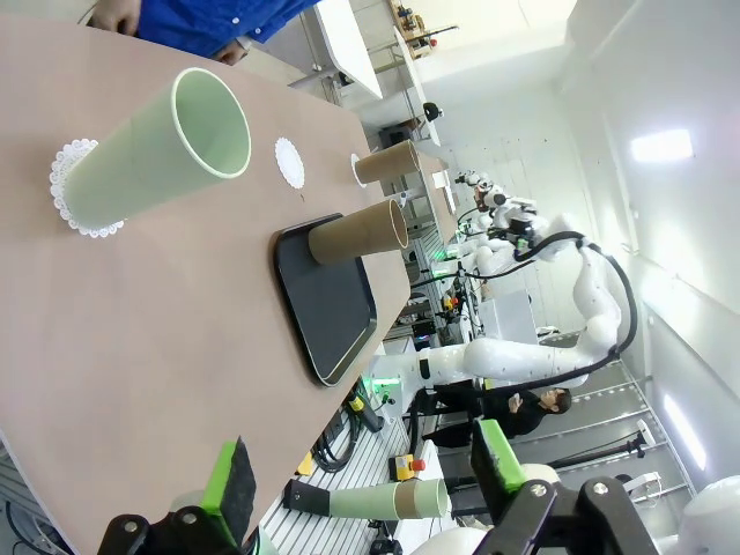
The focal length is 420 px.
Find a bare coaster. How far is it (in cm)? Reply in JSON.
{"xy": [290, 162], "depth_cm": 71.8}
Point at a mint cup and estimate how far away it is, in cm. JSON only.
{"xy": [163, 143], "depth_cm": 23.4}
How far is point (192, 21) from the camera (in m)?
0.613
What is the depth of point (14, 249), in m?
0.238
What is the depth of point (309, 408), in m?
0.608
